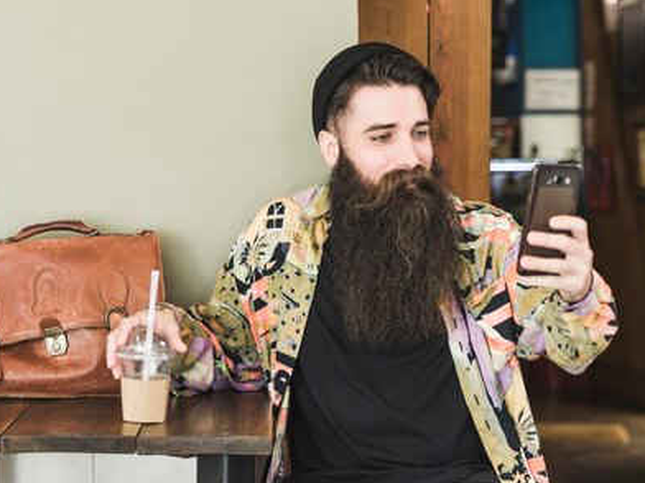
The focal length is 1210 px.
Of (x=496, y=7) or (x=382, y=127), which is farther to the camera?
(x=496, y=7)

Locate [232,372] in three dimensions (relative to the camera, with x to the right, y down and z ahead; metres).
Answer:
(-0.17, 0.25, 2.34)

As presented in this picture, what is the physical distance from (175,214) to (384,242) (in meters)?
0.49

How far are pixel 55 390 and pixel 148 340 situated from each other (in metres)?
0.30

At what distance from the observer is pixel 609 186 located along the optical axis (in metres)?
7.48

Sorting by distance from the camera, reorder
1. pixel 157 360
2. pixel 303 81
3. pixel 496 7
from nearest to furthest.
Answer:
1. pixel 157 360
2. pixel 303 81
3. pixel 496 7

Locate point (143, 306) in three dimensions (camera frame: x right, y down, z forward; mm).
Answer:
(-344, 125, 2325)

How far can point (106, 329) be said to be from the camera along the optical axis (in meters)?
2.29

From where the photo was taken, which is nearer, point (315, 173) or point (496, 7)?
point (315, 173)

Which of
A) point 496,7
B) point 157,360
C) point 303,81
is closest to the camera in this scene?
point 157,360

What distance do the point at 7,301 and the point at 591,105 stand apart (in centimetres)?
601

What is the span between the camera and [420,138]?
235cm

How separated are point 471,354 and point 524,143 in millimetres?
6245

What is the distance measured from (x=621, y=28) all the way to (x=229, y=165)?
5207mm

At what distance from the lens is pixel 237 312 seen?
2395 mm

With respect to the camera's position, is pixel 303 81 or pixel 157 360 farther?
pixel 303 81

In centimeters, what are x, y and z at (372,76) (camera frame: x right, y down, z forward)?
(9, -31, 232)

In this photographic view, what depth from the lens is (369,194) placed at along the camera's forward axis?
2.34 meters

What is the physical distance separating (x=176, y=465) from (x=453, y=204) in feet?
2.72

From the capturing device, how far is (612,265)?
7.43 metres

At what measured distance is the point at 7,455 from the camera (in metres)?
2.58

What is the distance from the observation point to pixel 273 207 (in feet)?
7.92

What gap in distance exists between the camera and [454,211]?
92.0 inches
